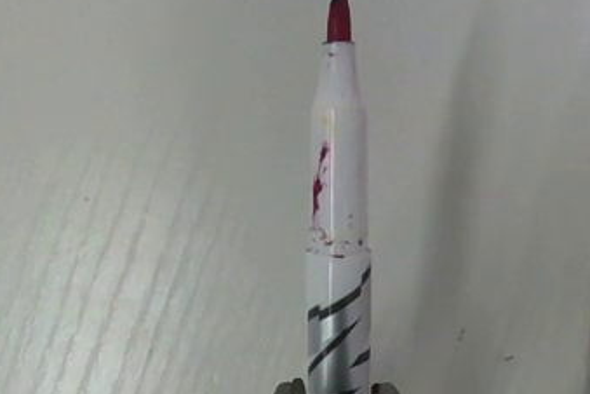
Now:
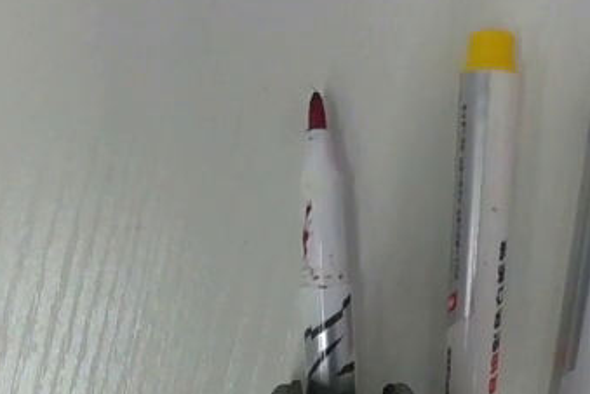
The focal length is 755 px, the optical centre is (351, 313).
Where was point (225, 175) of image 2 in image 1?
[430, 8]
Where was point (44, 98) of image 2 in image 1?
out of view
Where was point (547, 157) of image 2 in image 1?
out of view
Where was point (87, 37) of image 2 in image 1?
out of view
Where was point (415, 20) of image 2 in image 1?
out of view
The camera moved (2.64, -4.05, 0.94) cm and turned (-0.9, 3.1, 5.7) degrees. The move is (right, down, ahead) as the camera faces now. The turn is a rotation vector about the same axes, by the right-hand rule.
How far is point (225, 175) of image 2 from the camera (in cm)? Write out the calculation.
In image 1: (430, 8)
Lens distortion: small
Without the rotation = (430, 8) rotated by (0.9, -3.1, -5.7) degrees = (358, -9)
Disparity in y = -9 - 175 = -184 px
Pixels from centre = -9 - 313 = -322 px
Depth = (focal length * move down - pixels from centre * move ahead) / disparity = (755 * (-4.05) - (-322) * 0.94) / (-184) = (-3057.75 - (-302.68)) / (-184) = -2755.07 / (-184) = 15.0 cm
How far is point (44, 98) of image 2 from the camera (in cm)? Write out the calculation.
In image 1: out of view, so can't triangulate
Depth by eye ~ 14.6 cm
